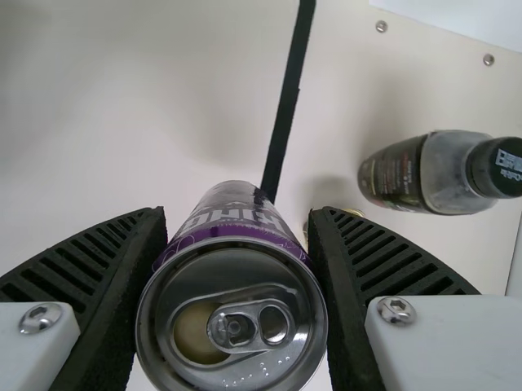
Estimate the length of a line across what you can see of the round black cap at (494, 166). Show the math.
True size ≈ 3.8 cm
Endpoints: (494, 138), (494, 197)
Apparent size = 197 − 138 = 59 px
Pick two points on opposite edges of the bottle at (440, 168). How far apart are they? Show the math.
True size ≈ 6.3 cm
Endpoints: (440, 131), (440, 213)
Apparent size = 213 − 131 = 82 px
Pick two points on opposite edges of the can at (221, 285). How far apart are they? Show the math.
True size ≈ 4.7 cm
Endpoints: (147, 285), (318, 285)
Apparent size = 318 − 147 = 171 px
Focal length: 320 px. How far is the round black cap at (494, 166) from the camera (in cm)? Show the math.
Depth = focal length × true size ÷ apparent size = 320 × 3.8 ÷ 59 = 20.6 cm
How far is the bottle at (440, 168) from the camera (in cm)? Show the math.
Depth = focal length × true size ÷ apparent size = 320 × 6.3 ÷ 82 = 24.6 cm
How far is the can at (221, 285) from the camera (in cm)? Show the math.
Depth = focal length × true size ÷ apparent size = 320 × 4.7 ÷ 171 = 8.8 cm
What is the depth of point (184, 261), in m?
0.088
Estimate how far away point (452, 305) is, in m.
0.065
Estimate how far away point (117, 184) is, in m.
0.325
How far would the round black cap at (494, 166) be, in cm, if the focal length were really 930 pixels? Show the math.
Depth = focal length × true size ÷ apparent size = 930 × 3.8 ÷ 59 = 59.9 cm
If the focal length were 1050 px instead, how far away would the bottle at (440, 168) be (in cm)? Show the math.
Depth = focal length × true size ÷ apparent size = 1050 × 6.3 ÷ 82 = 80.7 cm
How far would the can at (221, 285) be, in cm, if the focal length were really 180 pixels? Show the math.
Depth = focal length × true size ÷ apparent size = 180 × 4.7 ÷ 171 = 4.9 cm
